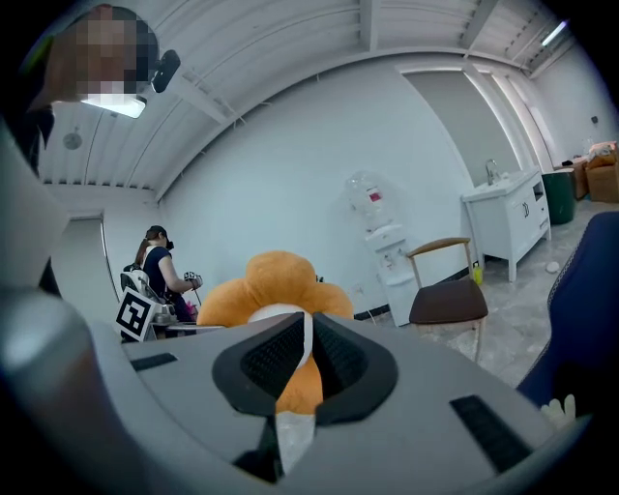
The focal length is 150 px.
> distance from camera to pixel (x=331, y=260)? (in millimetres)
Roughly 1332 mm from the viewpoint.
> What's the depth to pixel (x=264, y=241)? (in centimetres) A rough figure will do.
The depth is 146 cm.
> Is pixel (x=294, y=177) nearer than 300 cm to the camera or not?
Yes.
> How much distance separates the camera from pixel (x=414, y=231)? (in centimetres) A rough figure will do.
114 cm, roughly.
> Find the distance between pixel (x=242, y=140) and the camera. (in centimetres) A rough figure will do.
140 cm.
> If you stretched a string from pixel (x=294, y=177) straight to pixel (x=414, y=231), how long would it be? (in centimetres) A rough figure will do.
~121 cm
